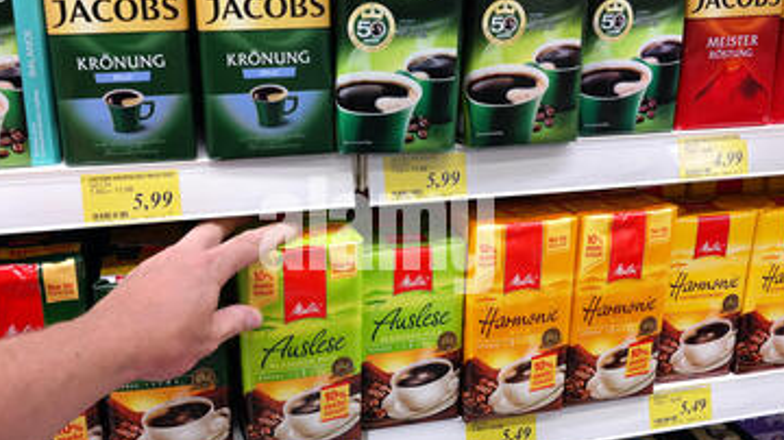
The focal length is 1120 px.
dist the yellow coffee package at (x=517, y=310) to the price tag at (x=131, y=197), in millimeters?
Around 305mm
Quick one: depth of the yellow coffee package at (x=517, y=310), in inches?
Around 34.2in
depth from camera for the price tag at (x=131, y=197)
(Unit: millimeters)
Around 770mm
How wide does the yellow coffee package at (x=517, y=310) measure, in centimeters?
Around 8.0cm
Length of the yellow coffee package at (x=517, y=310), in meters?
Around 0.165m
